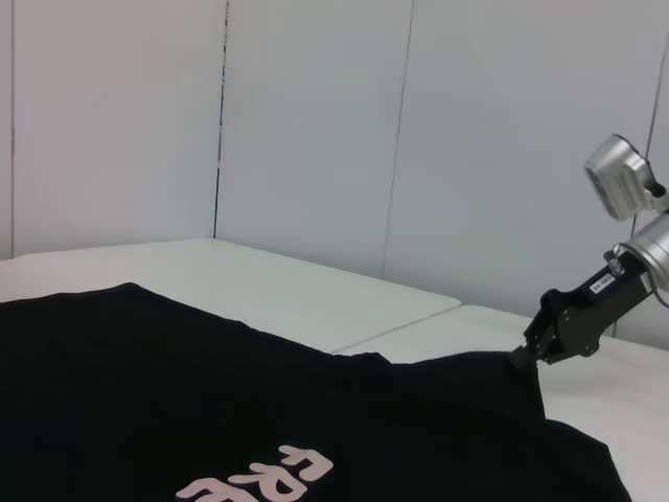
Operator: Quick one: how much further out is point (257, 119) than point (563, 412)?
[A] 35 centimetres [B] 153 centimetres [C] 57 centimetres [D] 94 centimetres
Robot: C
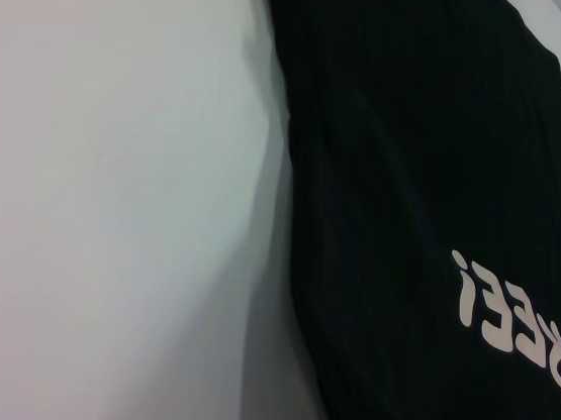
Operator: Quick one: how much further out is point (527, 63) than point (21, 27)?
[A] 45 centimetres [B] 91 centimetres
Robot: A
